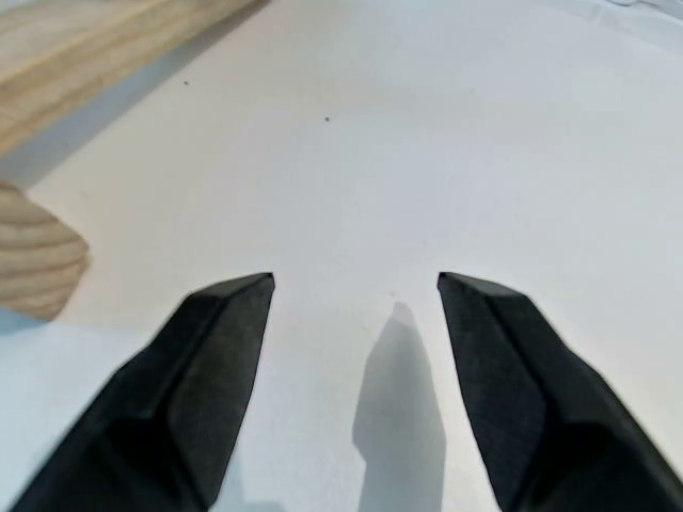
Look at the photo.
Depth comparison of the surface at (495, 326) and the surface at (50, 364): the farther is the surface at (50, 364).
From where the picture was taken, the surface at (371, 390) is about 4 inches away.
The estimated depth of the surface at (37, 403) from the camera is 3 inches.
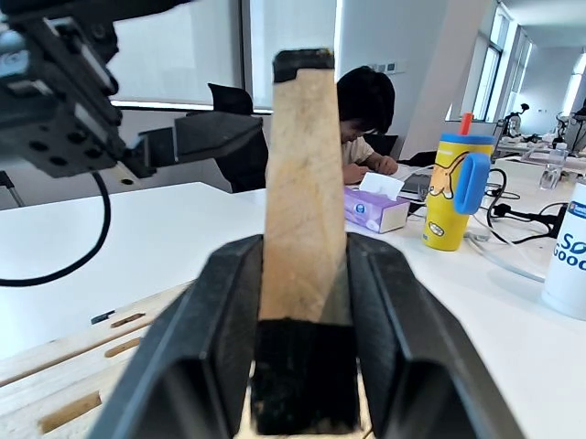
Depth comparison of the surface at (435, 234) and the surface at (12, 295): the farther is the surface at (435, 234).
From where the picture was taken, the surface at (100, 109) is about 6 inches away.
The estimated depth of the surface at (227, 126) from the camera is 6 inches.
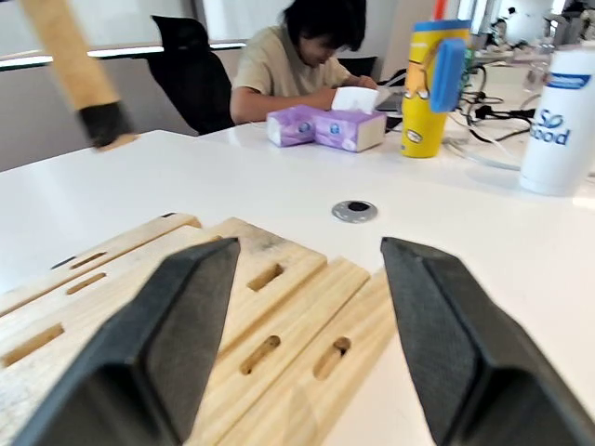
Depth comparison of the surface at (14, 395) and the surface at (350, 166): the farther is the surface at (350, 166).
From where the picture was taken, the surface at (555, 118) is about 12 inches away.
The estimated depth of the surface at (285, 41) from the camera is 39 inches.
